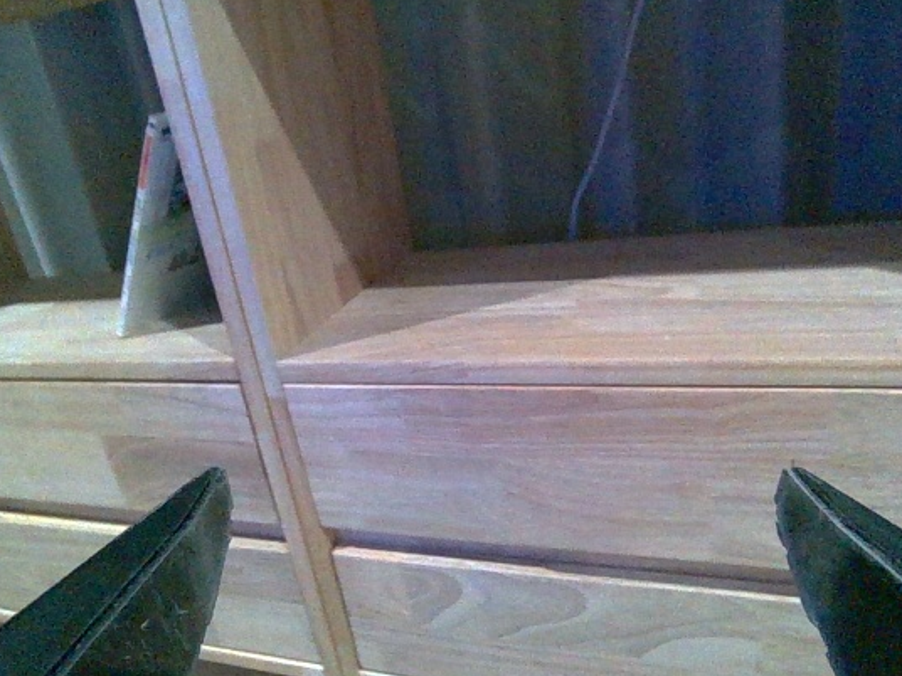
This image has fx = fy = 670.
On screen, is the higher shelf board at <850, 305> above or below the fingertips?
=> Above.
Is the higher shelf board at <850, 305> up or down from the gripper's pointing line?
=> Down.
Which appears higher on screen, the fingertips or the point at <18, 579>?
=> The fingertips.
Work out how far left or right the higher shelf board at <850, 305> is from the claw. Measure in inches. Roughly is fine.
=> 10 inches to the right.
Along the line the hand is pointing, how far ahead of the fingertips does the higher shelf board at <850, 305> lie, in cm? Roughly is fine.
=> 31 centimetres.
